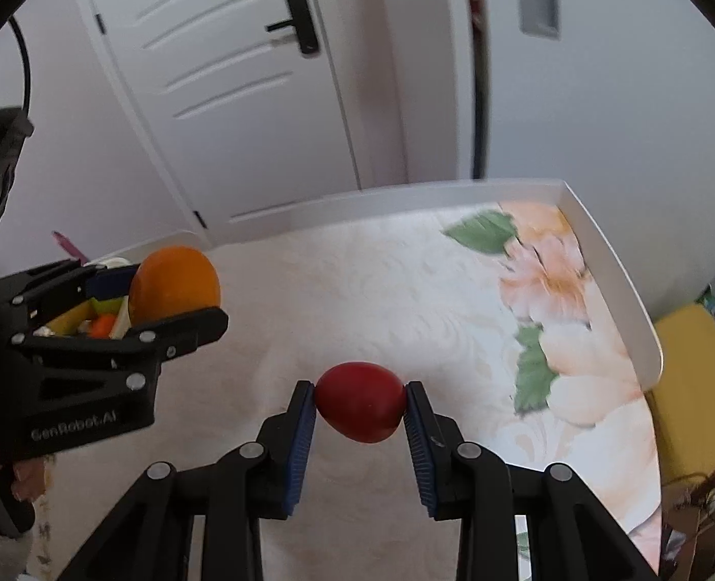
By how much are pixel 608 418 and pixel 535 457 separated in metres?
0.062

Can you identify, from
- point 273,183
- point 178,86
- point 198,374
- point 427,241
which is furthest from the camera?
point 273,183

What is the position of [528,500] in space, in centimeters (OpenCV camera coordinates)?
(4.3, 5.1, 5.6)

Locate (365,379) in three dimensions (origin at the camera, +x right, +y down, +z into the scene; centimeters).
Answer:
(0.3, 3.2, 10.9)

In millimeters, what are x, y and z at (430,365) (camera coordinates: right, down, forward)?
(49, 49, 199)

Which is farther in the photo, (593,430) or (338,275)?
(338,275)

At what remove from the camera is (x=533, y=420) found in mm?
161

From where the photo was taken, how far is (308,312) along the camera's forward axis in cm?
24.5

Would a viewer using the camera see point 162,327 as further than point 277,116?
No

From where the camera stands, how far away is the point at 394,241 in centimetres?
27.5

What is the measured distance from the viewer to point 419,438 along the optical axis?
83 millimetres

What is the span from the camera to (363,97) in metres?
0.925

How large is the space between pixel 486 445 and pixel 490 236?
0.582ft

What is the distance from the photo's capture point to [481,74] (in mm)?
236

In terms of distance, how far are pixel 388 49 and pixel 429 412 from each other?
3.513 feet

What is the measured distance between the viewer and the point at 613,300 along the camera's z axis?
0.602ft

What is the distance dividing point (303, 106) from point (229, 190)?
0.487m

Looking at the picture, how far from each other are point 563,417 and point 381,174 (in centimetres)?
116.6

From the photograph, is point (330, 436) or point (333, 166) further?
point (333, 166)

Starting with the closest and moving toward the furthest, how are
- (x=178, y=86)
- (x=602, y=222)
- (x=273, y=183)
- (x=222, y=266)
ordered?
(x=222, y=266), (x=602, y=222), (x=178, y=86), (x=273, y=183)

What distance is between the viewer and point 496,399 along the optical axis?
0.176m

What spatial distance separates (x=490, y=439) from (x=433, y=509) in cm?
12.4

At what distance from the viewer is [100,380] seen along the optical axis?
70 mm
